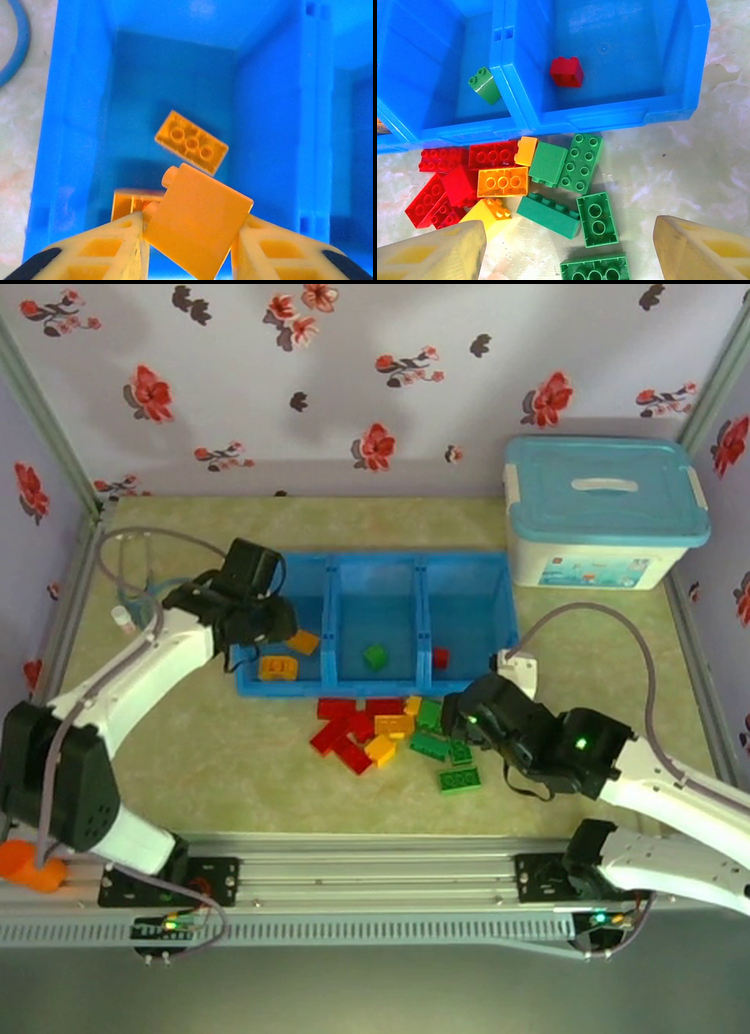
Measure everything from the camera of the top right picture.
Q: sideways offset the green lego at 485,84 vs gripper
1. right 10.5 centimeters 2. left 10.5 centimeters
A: 2
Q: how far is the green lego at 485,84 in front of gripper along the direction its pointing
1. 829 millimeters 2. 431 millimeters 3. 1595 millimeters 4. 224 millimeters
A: 4
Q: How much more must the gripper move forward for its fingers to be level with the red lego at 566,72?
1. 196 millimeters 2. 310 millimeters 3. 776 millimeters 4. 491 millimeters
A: 1
